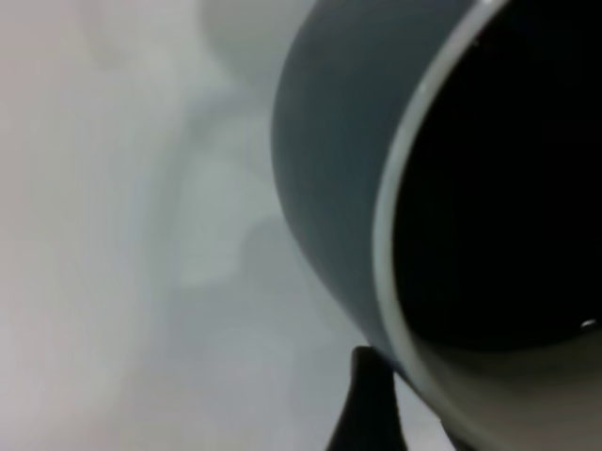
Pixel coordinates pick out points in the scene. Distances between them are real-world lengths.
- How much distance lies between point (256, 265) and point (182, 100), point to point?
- 5.3 cm
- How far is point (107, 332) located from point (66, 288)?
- 1.8 cm
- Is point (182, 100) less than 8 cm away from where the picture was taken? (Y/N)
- N
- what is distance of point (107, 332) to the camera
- 17.4 cm
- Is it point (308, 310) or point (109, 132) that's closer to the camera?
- point (109, 132)
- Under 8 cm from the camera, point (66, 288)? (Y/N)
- N
